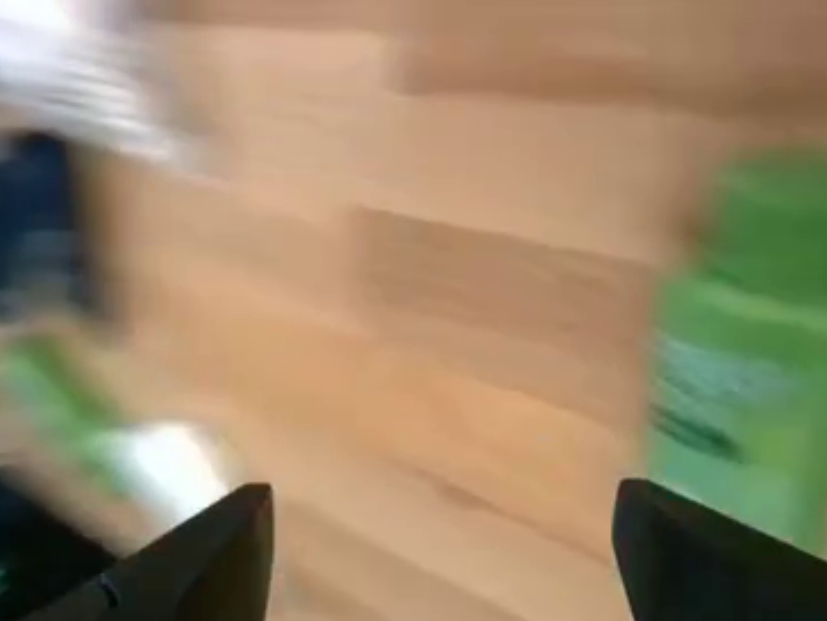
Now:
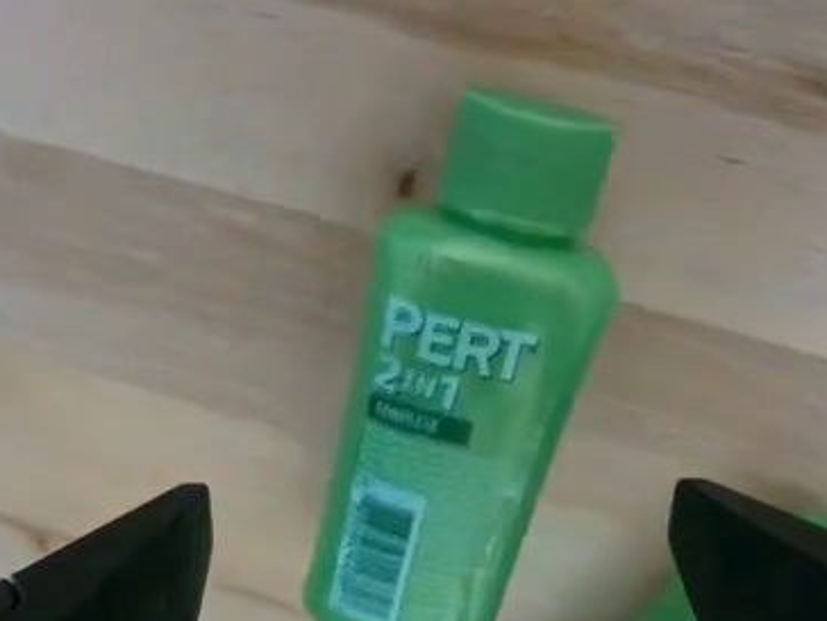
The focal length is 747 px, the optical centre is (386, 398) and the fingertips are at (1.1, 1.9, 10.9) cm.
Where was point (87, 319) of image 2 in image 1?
[477, 343]
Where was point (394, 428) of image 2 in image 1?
[677, 439]
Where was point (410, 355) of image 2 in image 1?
[686, 385]
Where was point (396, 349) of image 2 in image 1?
[675, 379]
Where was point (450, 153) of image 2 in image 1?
[723, 220]
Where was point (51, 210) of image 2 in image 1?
[450, 269]
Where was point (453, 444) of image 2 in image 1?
[724, 456]
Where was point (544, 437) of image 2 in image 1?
[818, 454]
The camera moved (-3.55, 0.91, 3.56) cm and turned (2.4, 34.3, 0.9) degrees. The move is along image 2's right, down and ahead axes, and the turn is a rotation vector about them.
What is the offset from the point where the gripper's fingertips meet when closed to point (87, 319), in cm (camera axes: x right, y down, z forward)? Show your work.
Match in image 1: (477, 343)
Lens distortion: small
Without the rotation = (477, 343) rotated by (-2.4, -34.3, -0.9) degrees = (-1, 373)
Parallax in x = -1 - 87 = -88 px
Pixels from centre = -1 - 386 = -387 px
Depth = (focal length × move right - pixels from centre × move ahead) / parallax = (747 × (-3.55) - (-387) × 3.56) / (-88) = (-2651.85 - (-1377.72)) / (-88) = -1274.13 / (-88) = 14.5 cm
Right of the camera = (x - centre x) × depth / focal length = (87 - 386) × 14.5 / 747 = -5.8 cm
Down from the camera = (y - centre y) × depth / focal length = (319 - 398) × 14.5 / 747 = -1.5 cm
Offset = (right, down, depth) - fingertips = (-5.8, -1.5, 14.5) - (1.1, 1.9, 10.9) = (-6.9, -3.4, 3.6) cm
Between the fingers? no
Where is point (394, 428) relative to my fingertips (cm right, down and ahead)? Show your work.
Match in image 1: (677, 439)
Lens distortion: small
Without the rotation = (677, 439) rotated by (-2.4, -34.3, -0.9) degrees = (214, 468)
Parallax in x = 214 - 394 = -180 px
Pixels from centre = 214 - 386 = -172 px
Depth = (focal length × move right - pixels from centre × move ahead) / parallax = (747 × (-3.55) - (-172) × 3.56) / (-180) = (-2651.85 - (-612.32)) / (-180) = -2039.53 / (-180) = 11.3 cm
Right of the camera = (x - centre x) × depth / focal length = (394 - 386) × 11.3 / 747 = 0.1 cm
Down from the camera = (y - centre y) × depth / focal length = (428 - 398) × 11.3 / 747 = 0.5 cm
Offset = (right, down, depth) - fingertips = (0.1, 0.5, 11.3) - (1.1, 1.9, 10.9) = (-1.0, -1.4, 0.4) cm
Between the fingers? maybe
